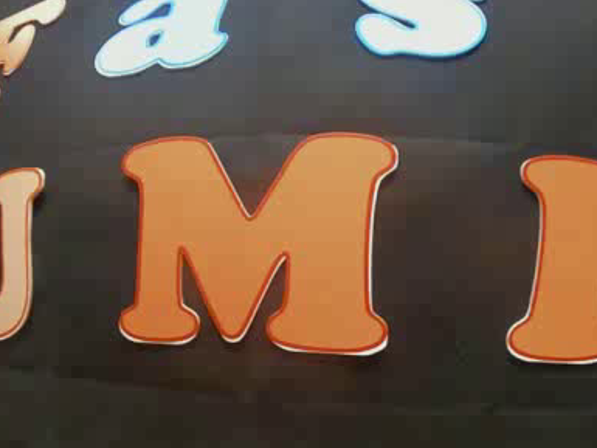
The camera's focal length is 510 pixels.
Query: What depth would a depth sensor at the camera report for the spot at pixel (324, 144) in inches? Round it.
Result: Around 24 inches.
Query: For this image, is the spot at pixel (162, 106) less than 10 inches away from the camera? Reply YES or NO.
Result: NO.
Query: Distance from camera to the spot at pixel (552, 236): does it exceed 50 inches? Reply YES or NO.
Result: NO.
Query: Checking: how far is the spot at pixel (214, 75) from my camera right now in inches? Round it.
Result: Around 26 inches.
